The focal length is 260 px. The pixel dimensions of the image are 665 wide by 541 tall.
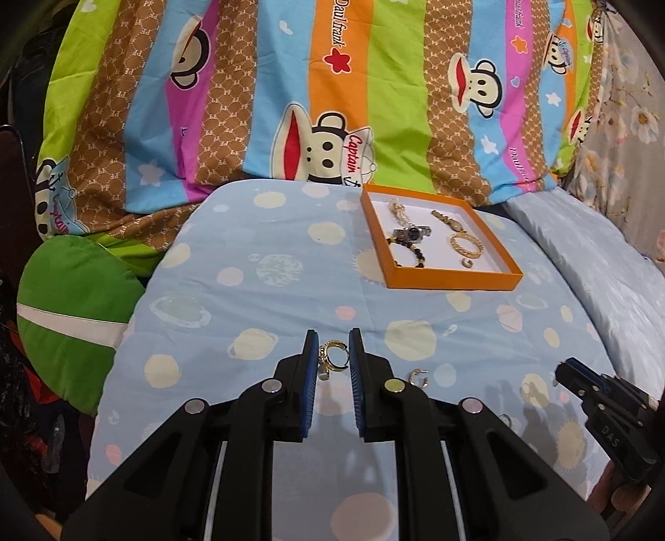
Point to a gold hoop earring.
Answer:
(333,358)

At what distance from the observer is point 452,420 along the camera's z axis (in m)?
0.06

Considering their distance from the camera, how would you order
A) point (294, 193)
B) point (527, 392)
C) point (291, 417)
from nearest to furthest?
point (291, 417), point (527, 392), point (294, 193)

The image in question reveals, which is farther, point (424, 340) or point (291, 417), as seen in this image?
point (424, 340)

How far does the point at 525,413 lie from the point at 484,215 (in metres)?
0.42

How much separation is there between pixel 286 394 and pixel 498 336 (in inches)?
10.47

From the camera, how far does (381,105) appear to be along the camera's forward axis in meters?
0.46

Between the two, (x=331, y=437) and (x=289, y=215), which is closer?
(x=331, y=437)

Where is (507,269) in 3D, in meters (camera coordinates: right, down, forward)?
(0.260, -0.002, 0.316)

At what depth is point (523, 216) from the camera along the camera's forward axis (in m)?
0.45

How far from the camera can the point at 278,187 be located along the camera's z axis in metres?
0.42

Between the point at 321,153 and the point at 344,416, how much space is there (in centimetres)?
43.4

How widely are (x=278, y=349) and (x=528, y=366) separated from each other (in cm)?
27.1

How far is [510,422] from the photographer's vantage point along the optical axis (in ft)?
0.55

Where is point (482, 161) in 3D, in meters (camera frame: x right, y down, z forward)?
(0.377, -0.273, 0.520)

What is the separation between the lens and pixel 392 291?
27.4 cm

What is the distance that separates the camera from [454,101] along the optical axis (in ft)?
1.61

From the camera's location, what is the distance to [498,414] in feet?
0.57
